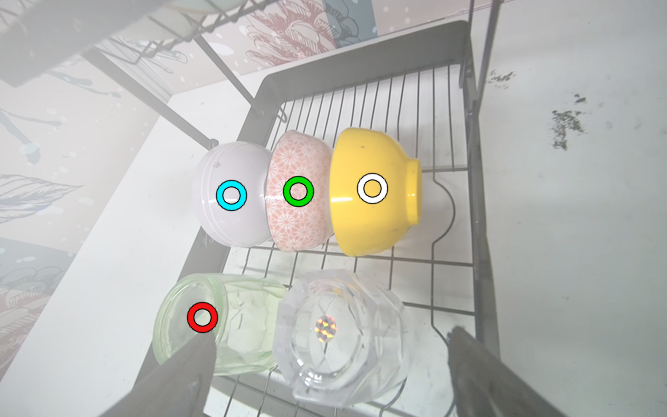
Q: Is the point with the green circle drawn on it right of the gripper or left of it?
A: left
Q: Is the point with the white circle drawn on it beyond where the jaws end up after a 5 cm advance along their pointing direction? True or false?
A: true
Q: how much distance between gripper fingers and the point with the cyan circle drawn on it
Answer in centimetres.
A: 16.8
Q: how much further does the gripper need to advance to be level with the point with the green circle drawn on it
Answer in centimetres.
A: 11.3
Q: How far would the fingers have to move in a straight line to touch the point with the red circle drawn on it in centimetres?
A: 12.5
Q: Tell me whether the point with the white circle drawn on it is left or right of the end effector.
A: right
